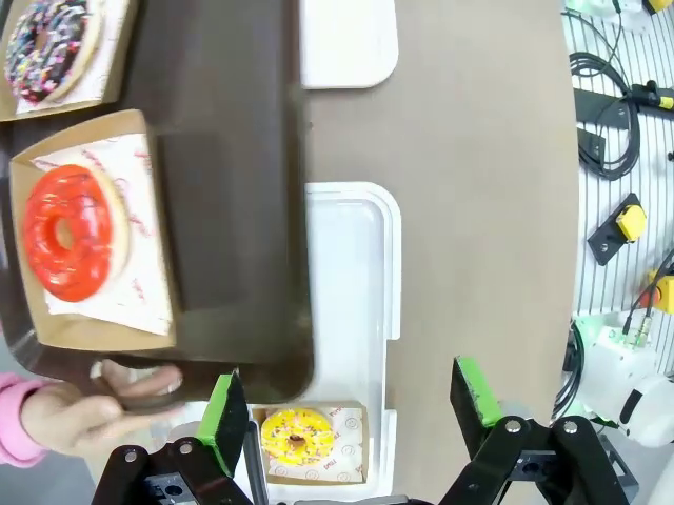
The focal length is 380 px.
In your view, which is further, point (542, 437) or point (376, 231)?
point (376, 231)

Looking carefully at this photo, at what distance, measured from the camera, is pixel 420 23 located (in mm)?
398

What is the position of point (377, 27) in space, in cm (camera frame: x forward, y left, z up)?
(38.3, -4.7, 26.5)

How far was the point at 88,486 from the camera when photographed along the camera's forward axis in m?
1.518

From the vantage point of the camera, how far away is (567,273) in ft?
1.465

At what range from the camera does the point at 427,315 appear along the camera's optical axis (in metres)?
0.454

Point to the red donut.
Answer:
(73, 233)

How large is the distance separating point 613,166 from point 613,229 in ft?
0.384

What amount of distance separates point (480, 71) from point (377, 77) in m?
0.138

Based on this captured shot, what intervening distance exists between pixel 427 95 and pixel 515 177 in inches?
5.79

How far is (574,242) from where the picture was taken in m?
0.440

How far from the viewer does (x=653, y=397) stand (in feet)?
1.329

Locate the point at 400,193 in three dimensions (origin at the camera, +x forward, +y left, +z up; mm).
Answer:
(431, -74, 75)

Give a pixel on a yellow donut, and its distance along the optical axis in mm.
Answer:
(297, 436), 442 mm

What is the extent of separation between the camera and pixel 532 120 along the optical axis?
416 mm

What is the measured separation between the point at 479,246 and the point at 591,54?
480 mm

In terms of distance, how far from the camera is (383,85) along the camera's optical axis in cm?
41.1

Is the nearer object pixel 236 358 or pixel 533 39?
pixel 236 358

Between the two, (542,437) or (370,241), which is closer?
(542,437)
